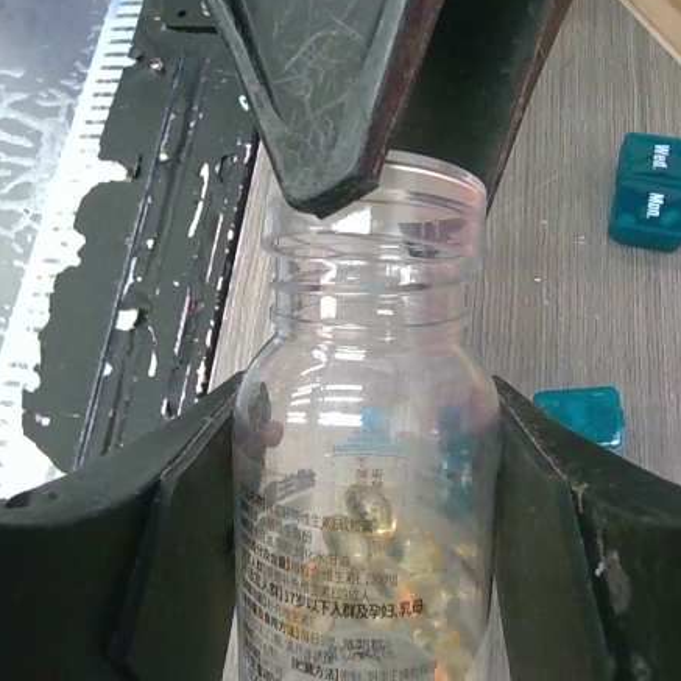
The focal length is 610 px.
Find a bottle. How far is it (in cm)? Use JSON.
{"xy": [365, 419], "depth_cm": 9.5}
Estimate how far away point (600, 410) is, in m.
0.275
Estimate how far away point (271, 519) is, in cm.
10.0
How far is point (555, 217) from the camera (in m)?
0.340
